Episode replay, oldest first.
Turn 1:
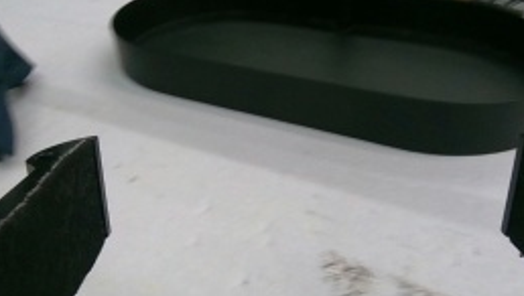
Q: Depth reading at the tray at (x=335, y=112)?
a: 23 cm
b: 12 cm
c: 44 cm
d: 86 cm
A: a
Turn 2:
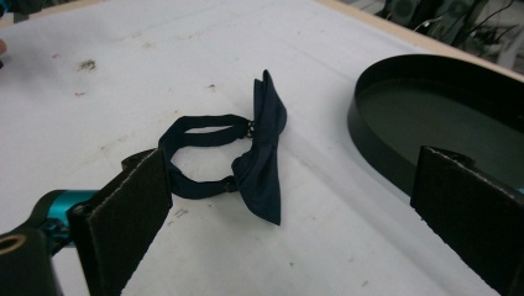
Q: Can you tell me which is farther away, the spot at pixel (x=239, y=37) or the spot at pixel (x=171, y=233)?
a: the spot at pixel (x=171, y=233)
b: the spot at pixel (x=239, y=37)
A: b
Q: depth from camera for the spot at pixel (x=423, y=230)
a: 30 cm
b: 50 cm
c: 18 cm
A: c
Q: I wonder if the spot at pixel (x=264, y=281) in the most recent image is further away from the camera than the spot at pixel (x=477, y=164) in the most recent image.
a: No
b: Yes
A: a
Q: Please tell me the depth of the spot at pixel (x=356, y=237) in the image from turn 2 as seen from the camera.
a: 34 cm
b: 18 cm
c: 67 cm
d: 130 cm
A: b
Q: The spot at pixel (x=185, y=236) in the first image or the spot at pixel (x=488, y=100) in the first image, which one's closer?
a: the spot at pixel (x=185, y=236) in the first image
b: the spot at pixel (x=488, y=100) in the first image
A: a
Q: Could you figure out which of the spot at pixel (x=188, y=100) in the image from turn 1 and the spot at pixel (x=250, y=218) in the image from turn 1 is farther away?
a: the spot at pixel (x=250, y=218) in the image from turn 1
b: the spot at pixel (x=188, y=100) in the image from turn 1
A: b
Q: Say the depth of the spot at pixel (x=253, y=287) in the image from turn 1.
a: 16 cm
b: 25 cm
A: a
